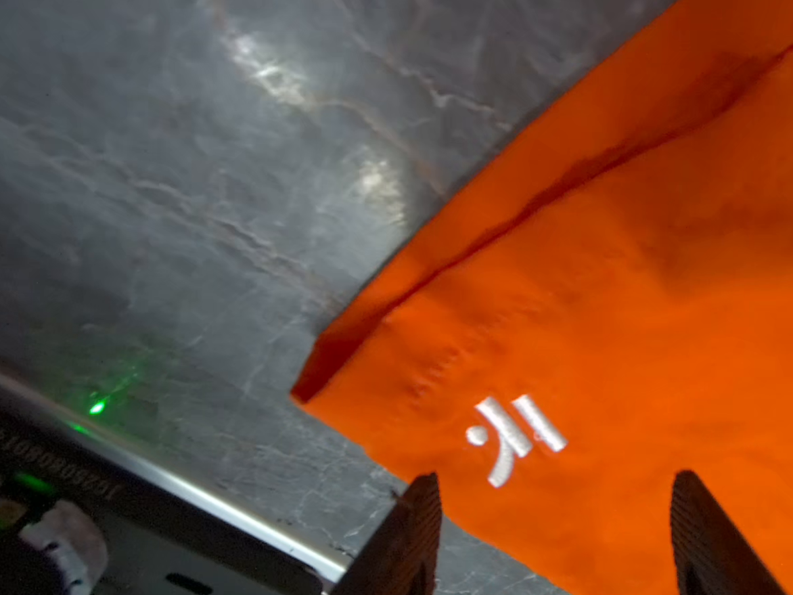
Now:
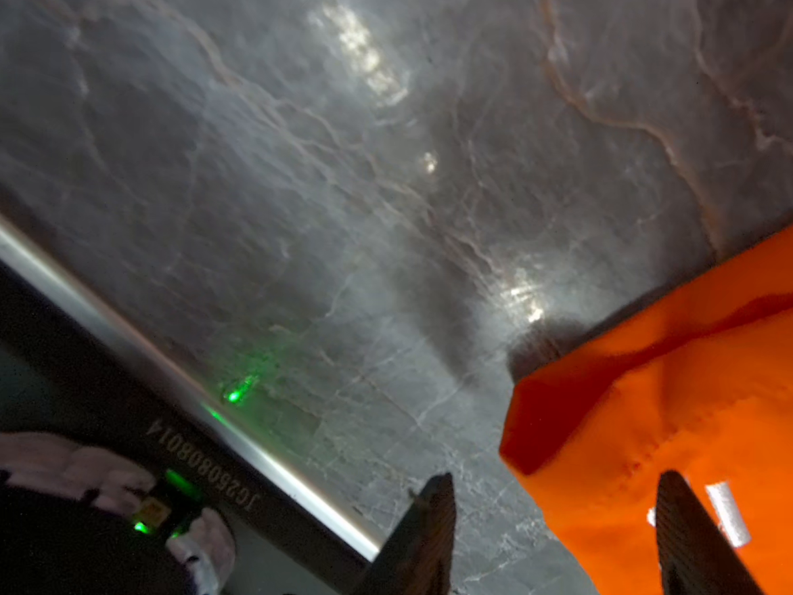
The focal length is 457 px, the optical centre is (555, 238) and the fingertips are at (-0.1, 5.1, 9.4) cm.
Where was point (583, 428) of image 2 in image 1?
[358, 360]
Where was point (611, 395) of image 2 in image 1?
[382, 330]
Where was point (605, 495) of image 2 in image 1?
[396, 415]
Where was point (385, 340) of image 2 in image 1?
[188, 321]
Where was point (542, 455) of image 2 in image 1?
[319, 387]
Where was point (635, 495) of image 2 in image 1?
[430, 414]
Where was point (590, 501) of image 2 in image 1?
[384, 423]
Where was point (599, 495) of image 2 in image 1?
[391, 416]
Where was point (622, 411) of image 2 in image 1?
[396, 342]
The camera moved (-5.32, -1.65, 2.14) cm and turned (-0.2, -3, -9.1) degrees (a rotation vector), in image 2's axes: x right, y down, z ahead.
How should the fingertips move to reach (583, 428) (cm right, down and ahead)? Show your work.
In image 1: (358, 360)
Lens distortion: small
Corrected for the turn = (358, 360) rotated by (0.2, 3, 9.1) degrees = (370, 326)
Parallax in x = 370 - 583 = -213 px
Pixels from centre = 370 - 555 = -185 px
Depth = (focal length × move right - pixels from centre × move ahead) / parallax = (457 × (-5.32) - (-185) × 2.14) / (-213) = (-2431.24 - (-395.9)) / (-213) = -2035.34 / (-213) = 9.6 cm
Right of the camera ≈ 0.6 cm
Down from the camera ≈ 3.7 cm
From the fingertips = (right, down, depth) - fingertips = (0.6, 3.7, 9.6) - (-0.1, 5.1, 9.4) = (0.7, -1.4, 0.2) cm
Between the fingers? maybe
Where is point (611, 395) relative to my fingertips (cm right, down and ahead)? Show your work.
In image 1: (382, 330)
Lens distortion: small
Corrected for the turn = (382, 330) rotated by (0.2, 3, 9.1) degrees = (397, 301)
Parallax in x = 397 - 611 = -214 px
Pixels from centre = 397 - 555 = -158 px
Depth = (focal length × move right - pixels from centre × move ahead) / parallax = (457 × (-5.32) - (-158) × 2.14) / (-214) = (-2431.24 - (-338.12)) / (-214) = -2093.12 / (-214) = 9.8 cm
Right of the camera ≈ 1.2 cm
Down from the camera ≈ 3.1 cm
From the fingertips = (right, down, depth) - fingertips = (1.2, 3.1, 9.8) - (-0.1, 5.1, 9.4) = (1.3, -2.0, 0.4) cm
Between the fingers? maybe
